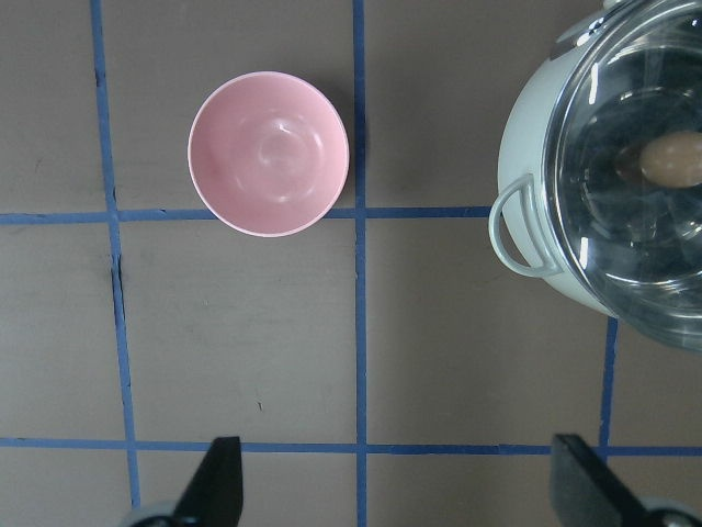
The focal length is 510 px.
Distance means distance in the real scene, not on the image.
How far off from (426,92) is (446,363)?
0.256 meters

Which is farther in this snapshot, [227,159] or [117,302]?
[117,302]

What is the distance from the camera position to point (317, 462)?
51.9 cm

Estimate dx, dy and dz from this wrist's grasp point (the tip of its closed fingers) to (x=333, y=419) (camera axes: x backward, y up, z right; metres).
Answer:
(-0.350, -0.100, -0.034)

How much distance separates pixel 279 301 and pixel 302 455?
0.531 ft

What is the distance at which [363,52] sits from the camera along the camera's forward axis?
0.455 metres

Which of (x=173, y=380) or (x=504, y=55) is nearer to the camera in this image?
(x=504, y=55)

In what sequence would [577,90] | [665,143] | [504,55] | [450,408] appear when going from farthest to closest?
[450,408] > [504,55] > [665,143] > [577,90]

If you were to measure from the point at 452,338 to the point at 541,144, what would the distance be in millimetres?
218

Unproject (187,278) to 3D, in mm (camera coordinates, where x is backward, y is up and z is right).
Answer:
(-496, -15, -165)

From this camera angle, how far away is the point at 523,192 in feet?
1.175

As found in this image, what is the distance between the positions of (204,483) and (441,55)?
423mm

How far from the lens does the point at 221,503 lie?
0.409 feet

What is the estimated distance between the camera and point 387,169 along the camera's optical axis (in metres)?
0.470

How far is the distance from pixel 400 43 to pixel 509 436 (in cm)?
38.8

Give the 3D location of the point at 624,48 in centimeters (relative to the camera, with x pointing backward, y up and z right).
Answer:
(-35.2, 14.9, 18.7)

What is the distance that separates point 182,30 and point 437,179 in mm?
269

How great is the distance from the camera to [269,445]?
1.703ft

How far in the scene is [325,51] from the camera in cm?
45.7

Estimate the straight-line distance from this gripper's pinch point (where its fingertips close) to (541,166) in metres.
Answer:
0.240

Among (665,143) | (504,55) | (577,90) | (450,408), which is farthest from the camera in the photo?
(450,408)

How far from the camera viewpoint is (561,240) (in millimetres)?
337

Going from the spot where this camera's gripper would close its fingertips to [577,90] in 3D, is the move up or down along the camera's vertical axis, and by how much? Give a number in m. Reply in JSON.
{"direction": "up", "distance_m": 0.170}

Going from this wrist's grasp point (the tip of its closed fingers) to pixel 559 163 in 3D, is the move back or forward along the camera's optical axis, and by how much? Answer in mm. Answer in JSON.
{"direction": "forward", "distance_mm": 178}

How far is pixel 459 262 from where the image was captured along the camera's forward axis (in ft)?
1.573

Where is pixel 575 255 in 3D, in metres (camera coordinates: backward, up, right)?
(-0.340, 0.005, 0.147)
